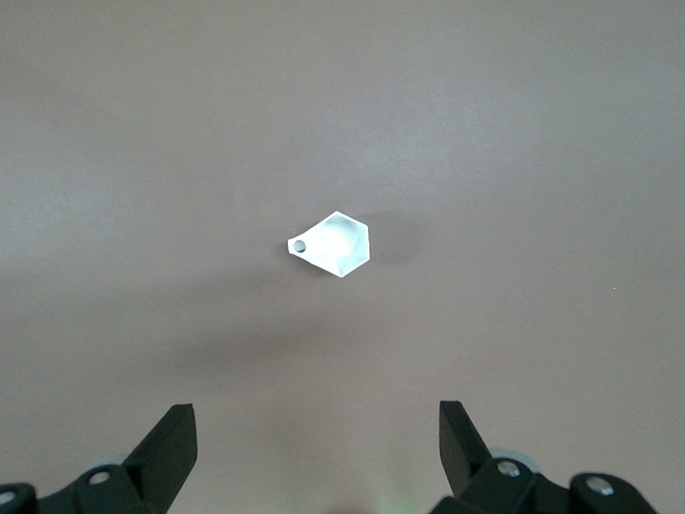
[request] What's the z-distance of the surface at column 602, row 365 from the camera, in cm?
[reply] Roughly 66.9cm from the viewpoint.
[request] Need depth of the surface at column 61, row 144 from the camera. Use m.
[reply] About 0.619m.
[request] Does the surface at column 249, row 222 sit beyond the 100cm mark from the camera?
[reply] no
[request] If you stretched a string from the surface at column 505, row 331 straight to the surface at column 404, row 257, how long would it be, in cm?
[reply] The distance is about 20.4cm.
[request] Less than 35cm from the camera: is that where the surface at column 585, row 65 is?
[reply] no
